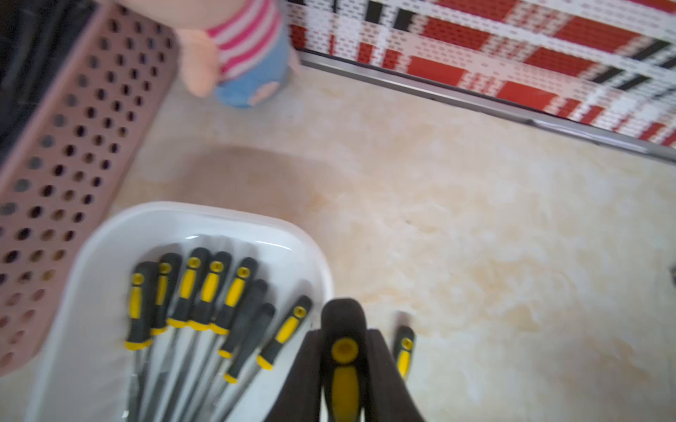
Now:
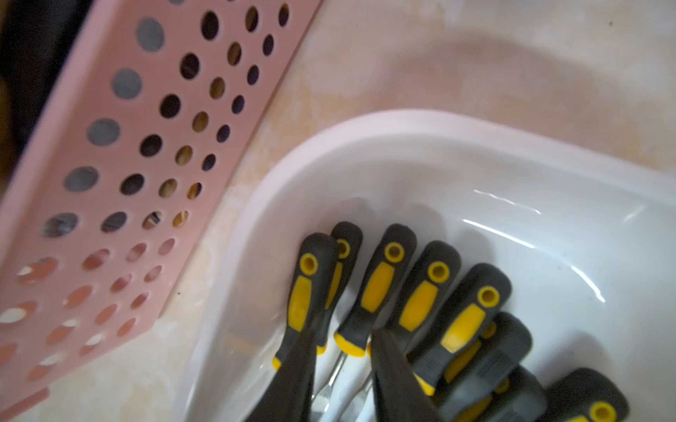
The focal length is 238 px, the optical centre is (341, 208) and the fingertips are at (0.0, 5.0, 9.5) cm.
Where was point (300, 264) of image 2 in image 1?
[133, 281]
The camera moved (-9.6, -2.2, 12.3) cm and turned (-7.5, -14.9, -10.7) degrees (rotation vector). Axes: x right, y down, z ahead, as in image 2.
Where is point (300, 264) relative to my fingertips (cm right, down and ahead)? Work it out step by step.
In image 1: (133, 281)
Lens distortion: small
With the camera's turn undone = (133, 281) rotated by (7.5, 14.9, 10.7) degrees = (221, 212)
Parallax in x = 221 - 300 = -79 px
Pixels from centre = 221 - 341 = -120 px
Depth = (focal length · move right - pixels from centre · move ahead) / parallax = (238 · (-9.6) - (-120) · 12.3) / (-79) = (-2284.8 - (-1476)) / (-79) = -808.8 / (-79) = 10.2 cm
Right of the camera = (x - centre x) · depth / focal length = (300 - 341) · 10.2 / 238 = -1.8 cm
Down from the camera = (y - centre y) · depth / focal length = (264 - 208) · 10.2 / 238 = 2.4 cm
From the fingertips = (right, down, depth) - fingertips = (-1.8, 2.4, 10.2) - (0.0, 5.0, 9.5) = (-1.8, -2.6, 0.7) cm
Between the fingers? no
